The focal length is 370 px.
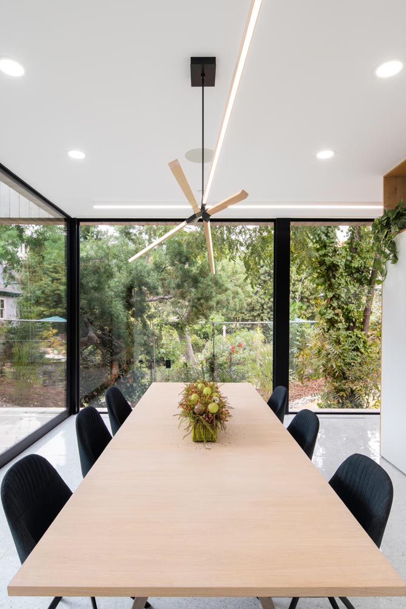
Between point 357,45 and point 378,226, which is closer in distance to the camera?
point 357,45

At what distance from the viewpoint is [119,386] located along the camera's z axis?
5113mm

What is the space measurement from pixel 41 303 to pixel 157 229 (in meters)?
1.82

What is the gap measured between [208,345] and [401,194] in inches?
112

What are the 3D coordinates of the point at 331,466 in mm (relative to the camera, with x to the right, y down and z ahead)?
(1158, 1467, 3229)

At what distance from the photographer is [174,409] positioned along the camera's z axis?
2750 millimetres

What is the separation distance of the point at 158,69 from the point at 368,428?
4.33 m

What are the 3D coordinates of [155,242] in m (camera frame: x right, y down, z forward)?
(-0.33, -0.42, 2.56)

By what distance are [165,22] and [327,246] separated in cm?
391

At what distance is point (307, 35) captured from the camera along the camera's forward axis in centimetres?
179

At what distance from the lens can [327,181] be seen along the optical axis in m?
3.64

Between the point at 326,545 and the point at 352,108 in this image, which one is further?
the point at 352,108

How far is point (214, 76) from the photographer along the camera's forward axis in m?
2.03

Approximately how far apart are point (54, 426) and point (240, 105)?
13.2 ft

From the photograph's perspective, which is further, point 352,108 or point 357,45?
point 352,108

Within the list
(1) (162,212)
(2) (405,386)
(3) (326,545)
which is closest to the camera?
(3) (326,545)

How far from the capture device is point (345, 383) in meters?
4.98

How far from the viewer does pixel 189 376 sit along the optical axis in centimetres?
501

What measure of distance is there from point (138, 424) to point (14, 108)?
2169 millimetres

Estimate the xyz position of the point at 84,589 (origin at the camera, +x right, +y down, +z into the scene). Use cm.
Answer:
(-30, 73, 90)

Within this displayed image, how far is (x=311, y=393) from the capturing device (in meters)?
5.02

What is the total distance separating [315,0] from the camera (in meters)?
1.59

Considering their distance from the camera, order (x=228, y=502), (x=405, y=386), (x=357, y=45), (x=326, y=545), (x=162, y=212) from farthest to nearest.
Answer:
(x=162, y=212) > (x=405, y=386) > (x=357, y=45) > (x=228, y=502) > (x=326, y=545)
